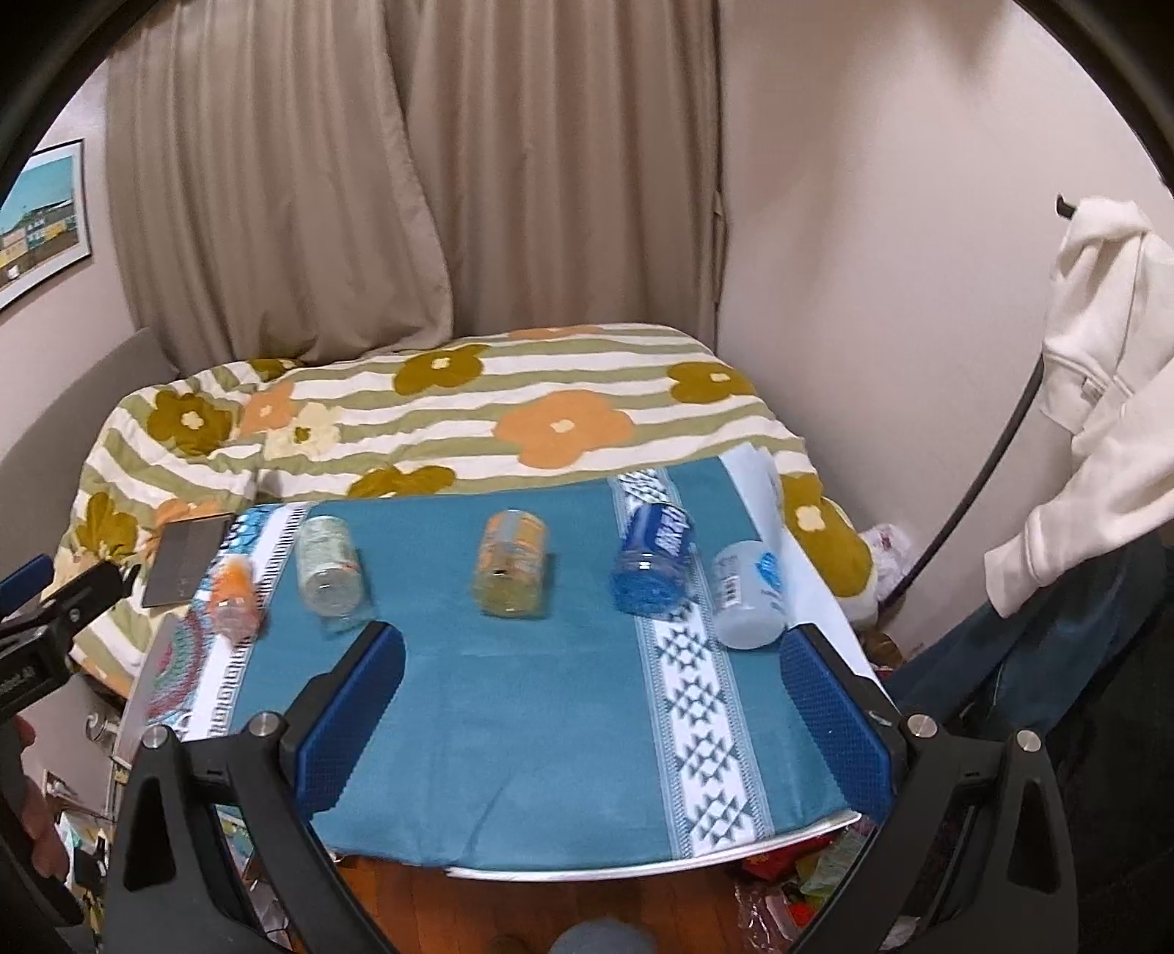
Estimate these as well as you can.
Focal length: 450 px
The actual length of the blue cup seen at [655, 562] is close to 105 mm.
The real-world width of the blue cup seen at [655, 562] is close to 62 mm.
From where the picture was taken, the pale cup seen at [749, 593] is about 335 mm away.
